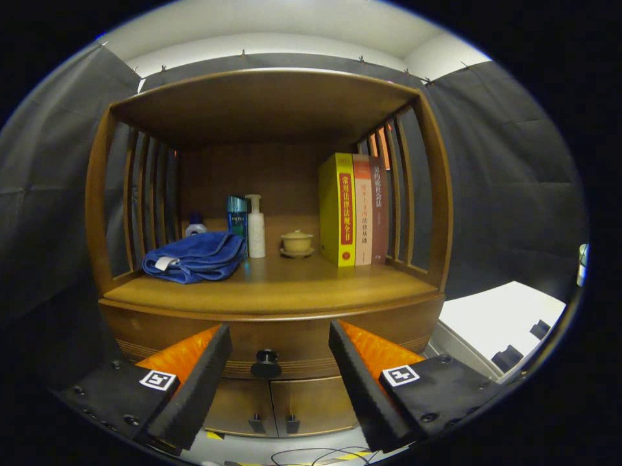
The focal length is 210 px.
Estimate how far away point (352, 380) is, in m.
0.080
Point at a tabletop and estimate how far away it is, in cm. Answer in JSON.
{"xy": [274, 288], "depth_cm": 35.4}
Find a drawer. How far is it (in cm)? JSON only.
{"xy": [274, 336], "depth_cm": 26.2}
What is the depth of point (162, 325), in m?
0.259
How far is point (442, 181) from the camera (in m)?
0.260
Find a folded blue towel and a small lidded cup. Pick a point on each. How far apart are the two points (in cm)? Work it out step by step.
Folded blue towel: at (196, 255), depth ≈ 39.1 cm
Small lidded cup: at (297, 243), depth ≈ 56.7 cm
Offset in the image plane ≈ 21.0 cm
Depth offset = 56.7 - 39.1 = 17.6 cm
Total distance = √(offset in the image plane² + depth offset²) = √(21.0² + 17.6²) = 27.4 cm
